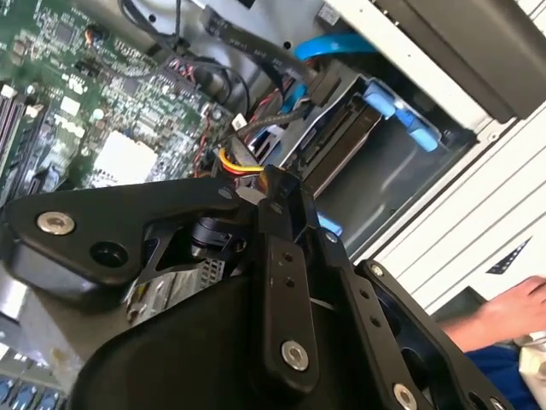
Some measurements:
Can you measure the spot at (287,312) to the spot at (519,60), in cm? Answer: 15.1 cm
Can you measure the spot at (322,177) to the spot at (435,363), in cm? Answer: 11.8 cm
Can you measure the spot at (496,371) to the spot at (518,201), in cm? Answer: 49.5 cm
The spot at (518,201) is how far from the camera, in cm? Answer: 38.4 cm
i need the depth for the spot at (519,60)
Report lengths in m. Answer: 0.144 m
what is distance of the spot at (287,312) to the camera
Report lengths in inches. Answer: 2.9 in
